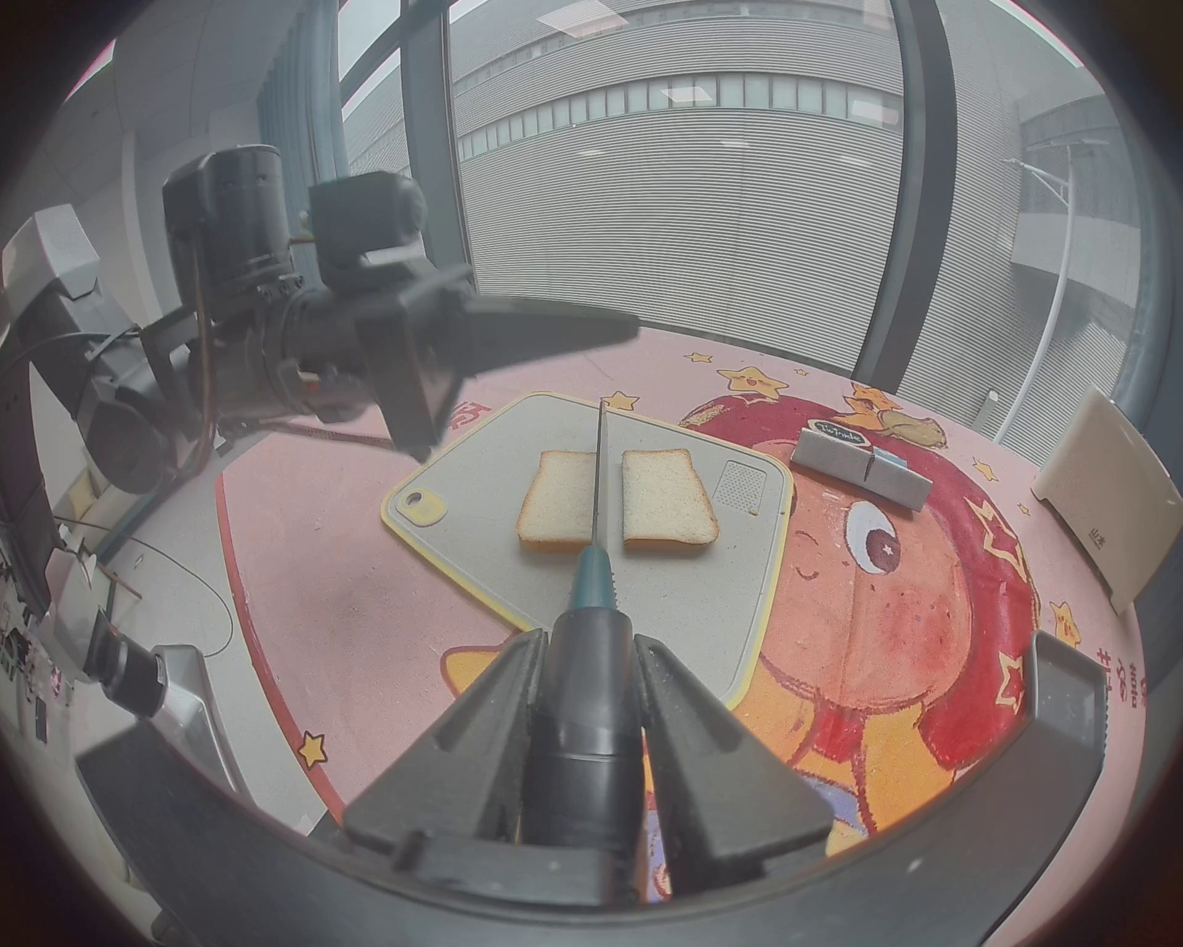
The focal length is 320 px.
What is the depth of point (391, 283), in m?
0.095
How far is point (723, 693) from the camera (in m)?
0.122
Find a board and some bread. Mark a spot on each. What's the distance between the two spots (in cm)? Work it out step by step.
Board: pixel (703, 603), depth ≈ 15.6 cm
Bread: pixel (666, 496), depth ≈ 20.0 cm
Offset across the image ≈ 5.5 cm
Depth offset = 20.0 - 15.6 = 4.4 cm
Straight-line distance = √(offset across the image² + depth offset²) = √(5.5² + 4.4²) = 7.0 cm
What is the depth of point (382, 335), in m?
0.080
